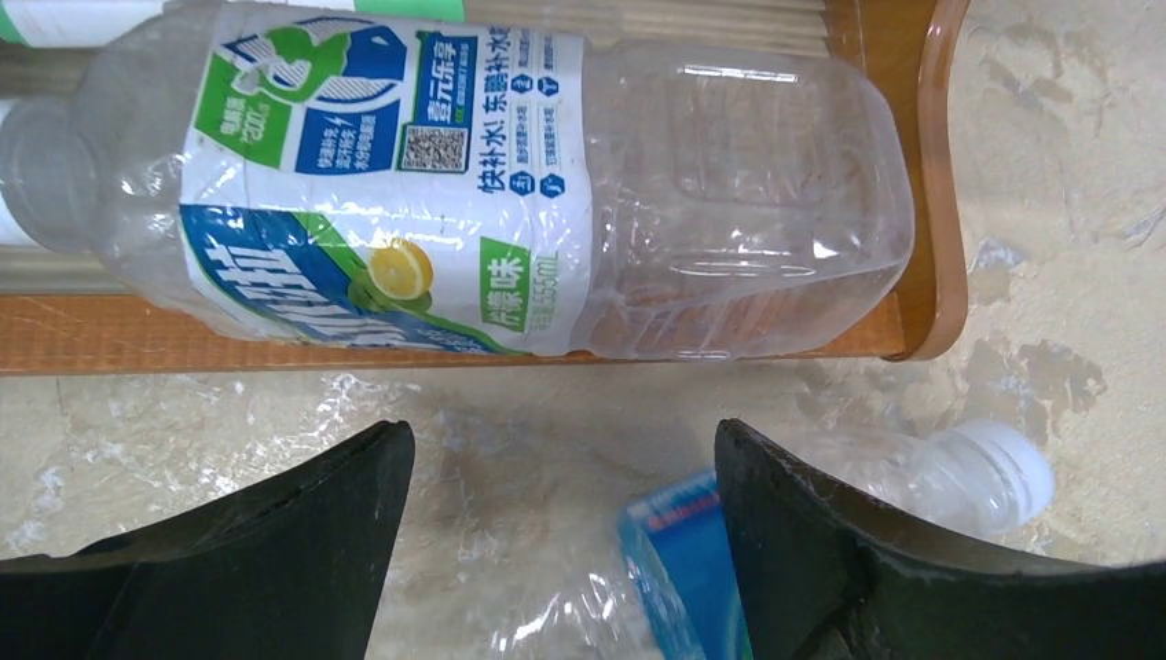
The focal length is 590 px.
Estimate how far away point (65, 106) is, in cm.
11.3
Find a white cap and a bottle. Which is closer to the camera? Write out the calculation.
White cap: at (1022, 464), depth ≈ 16.6 cm
Bottle: at (678, 226), depth ≈ 11.3 cm
Compare the depths: 11.3 < 16.6
Answer: bottle
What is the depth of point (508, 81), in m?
0.111
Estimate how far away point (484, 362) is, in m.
0.167
